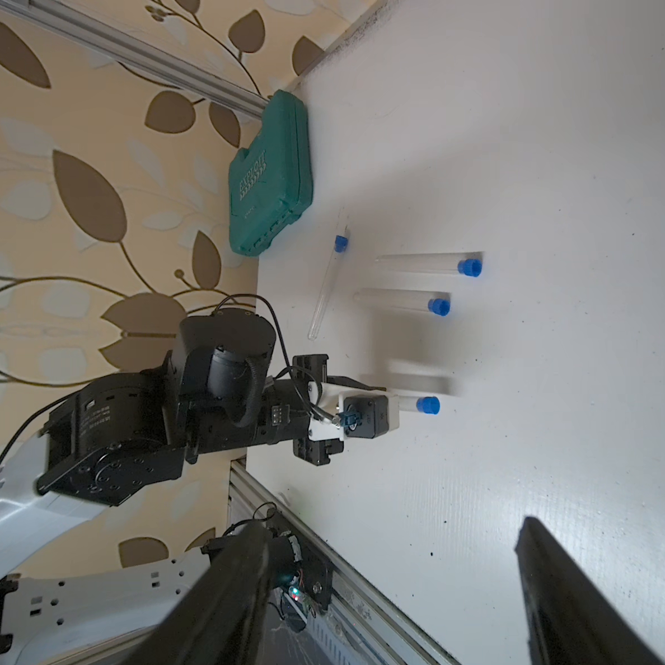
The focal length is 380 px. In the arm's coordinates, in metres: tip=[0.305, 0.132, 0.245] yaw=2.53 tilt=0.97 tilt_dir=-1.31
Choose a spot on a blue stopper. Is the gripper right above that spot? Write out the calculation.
Blue stopper: at (439, 306)
Spot straight below the gripper: (648, 436)
Gap right in the picture ≈ -0.170 m
Gap up in the picture ≈ 0.100 m
Picture right, in the arm's axes = (cos(yaw), sin(yaw)) = (cos(2.53), sin(2.53)) = (-0.819, 0.574)
Picture up, in the arm's axes = (-sin(yaw), cos(yaw)) = (-0.574, -0.819)
Move = gap right × picture right + gap up × picture up = -0.170 × (-0.819, 0.574) + 0.100 × (-0.574, -0.819) = (0.082, -0.179) m
Target = tip + move = (0.305, 0.132) + (0.082, -0.179) = (0.387, -0.047) m
Length of the move = √(0.082² + (-0.179)²) = 0.197 m
Lined up (within 0.02 m)? 0.197 ≥ 0.02, so no
